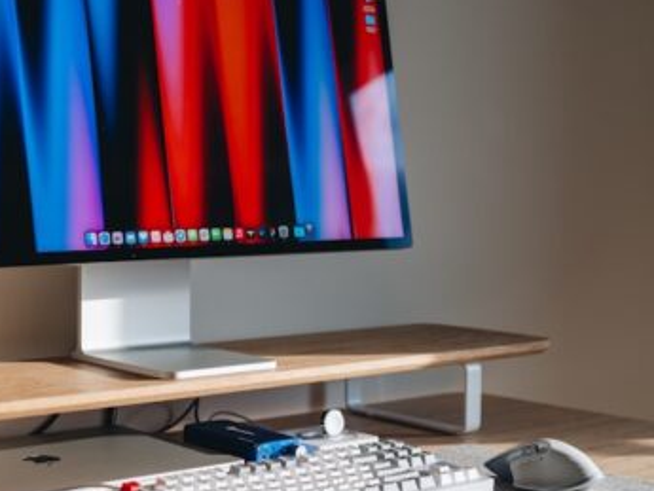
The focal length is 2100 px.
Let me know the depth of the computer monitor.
2.15 m
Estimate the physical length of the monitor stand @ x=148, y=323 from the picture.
0.22 m
